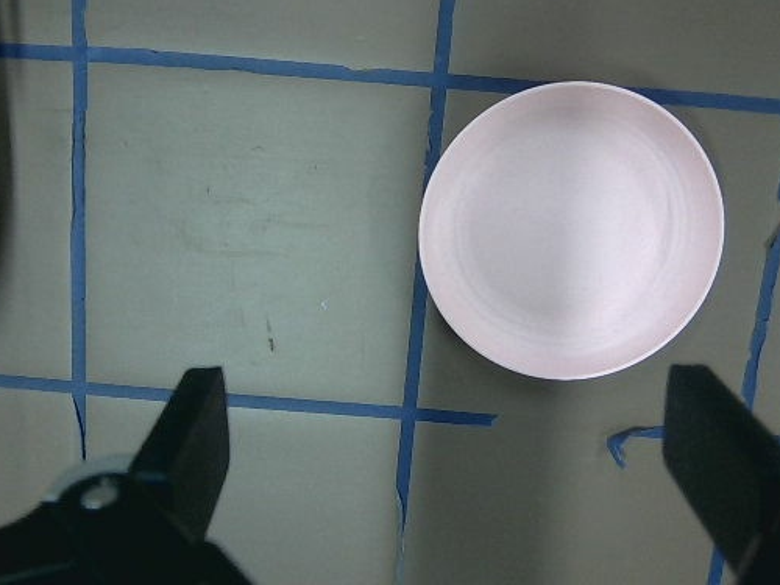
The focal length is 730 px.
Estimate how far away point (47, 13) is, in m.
0.475
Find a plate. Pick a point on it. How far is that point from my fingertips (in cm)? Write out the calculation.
Where the fingertips would meet: pixel (444, 385), depth ≈ 15.9 cm
Plate: pixel (571, 230), depth ≈ 49.4 cm
Ahead = object depth - fingertip depth = 49.4 - 15.9 = 33.5 cm
Right of the fingertips ≈ 11.0 cm
Down from the fingertips ≈ -2.4 cm
Total distance = sqrt(ahead^2 + right^2 + down^2) = sqrt(33.5^2 + 11.0^2 + (-2.4)^2) = 35.3 cm
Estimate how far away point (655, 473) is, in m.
0.531
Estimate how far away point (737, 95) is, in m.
0.480
